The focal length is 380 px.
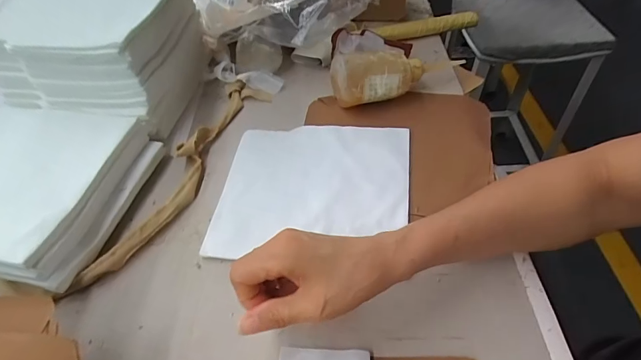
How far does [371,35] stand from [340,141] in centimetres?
19.4

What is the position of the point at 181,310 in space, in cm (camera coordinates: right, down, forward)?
(-12.6, 11.8, 34.4)

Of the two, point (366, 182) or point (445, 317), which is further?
point (366, 182)

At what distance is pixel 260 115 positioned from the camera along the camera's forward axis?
1.716 ft

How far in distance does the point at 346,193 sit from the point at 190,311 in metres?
0.19

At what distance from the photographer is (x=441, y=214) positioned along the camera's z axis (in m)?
0.31

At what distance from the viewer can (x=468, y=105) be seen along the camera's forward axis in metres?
0.49

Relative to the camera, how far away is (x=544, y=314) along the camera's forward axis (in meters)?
0.31

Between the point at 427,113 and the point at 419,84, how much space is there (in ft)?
0.17

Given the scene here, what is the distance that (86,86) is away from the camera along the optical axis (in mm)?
454

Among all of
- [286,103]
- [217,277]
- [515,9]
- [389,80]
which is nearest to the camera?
[217,277]

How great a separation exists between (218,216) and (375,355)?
0.20 m

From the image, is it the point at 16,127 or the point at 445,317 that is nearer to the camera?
the point at 445,317

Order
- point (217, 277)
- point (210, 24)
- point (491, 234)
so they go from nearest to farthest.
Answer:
point (491, 234), point (217, 277), point (210, 24)

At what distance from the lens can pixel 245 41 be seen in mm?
530

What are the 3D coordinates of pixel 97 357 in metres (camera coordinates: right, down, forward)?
(-0.190, 0.152, 0.323)

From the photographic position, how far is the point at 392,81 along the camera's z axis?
18.81 inches

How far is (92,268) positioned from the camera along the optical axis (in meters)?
0.36

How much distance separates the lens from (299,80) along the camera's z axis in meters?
0.57

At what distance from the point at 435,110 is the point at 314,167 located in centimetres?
18.3

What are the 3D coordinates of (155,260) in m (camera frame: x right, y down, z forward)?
(-0.167, 0.082, 0.383)

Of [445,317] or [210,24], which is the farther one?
[210,24]

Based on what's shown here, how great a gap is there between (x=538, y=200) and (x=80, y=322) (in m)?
0.41
